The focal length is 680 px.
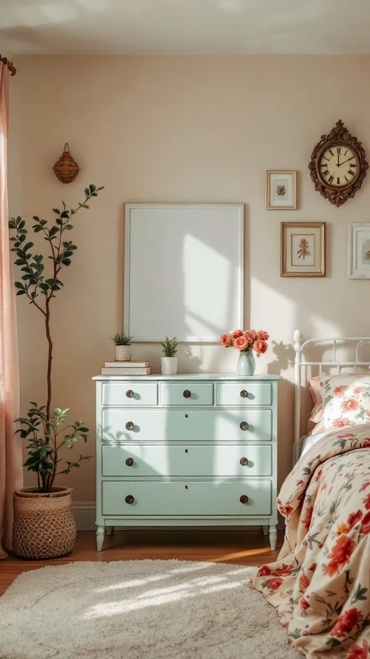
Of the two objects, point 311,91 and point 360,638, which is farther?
point 311,91

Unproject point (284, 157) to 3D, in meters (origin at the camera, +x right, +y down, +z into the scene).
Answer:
(0.61, -1.05, 4.14)

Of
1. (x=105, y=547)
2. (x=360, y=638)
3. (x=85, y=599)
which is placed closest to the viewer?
(x=360, y=638)

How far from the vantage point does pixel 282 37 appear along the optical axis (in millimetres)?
3885

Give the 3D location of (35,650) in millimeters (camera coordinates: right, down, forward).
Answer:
(-510, 1093, 2309)

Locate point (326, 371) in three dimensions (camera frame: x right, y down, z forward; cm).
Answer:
(86, 25, 410)

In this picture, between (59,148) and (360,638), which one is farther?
(59,148)

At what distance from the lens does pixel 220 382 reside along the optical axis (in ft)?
12.0

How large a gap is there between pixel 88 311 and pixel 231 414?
1121 mm

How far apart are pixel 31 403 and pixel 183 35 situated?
233cm

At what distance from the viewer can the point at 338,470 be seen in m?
2.63

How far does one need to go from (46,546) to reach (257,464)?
118 cm

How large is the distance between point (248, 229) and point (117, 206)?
809 millimetres

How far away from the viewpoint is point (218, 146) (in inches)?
163

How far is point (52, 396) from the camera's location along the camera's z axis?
13.5 feet

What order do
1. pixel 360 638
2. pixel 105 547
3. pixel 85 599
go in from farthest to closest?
pixel 105 547
pixel 85 599
pixel 360 638

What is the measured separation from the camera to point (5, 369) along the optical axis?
359 centimetres

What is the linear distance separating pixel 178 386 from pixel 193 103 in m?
1.77

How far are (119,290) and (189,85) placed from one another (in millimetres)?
1325

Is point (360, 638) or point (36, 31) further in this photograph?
point (36, 31)

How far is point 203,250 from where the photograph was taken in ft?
13.5

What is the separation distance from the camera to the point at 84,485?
4.12 metres

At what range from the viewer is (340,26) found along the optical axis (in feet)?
12.3
